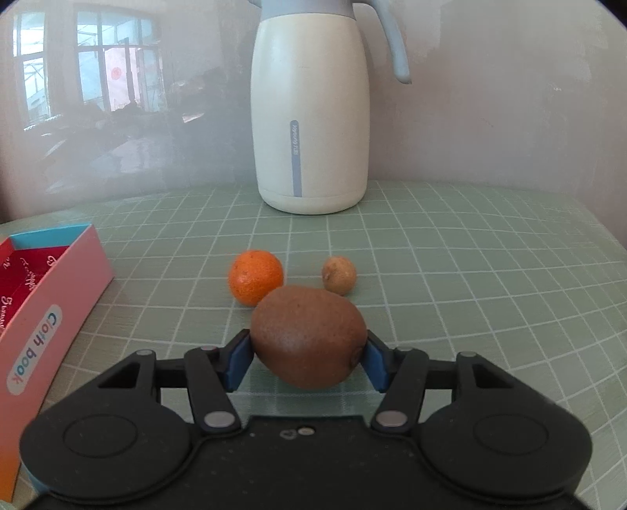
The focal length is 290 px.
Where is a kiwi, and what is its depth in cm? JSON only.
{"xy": [310, 335], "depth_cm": 10.5}
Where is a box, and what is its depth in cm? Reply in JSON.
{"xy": [70, 270], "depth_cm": 16.6}
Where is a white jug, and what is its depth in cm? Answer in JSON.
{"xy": [310, 87], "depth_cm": 22.4}
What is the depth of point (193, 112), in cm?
34.1
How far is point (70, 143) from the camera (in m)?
0.348
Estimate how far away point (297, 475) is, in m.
0.041
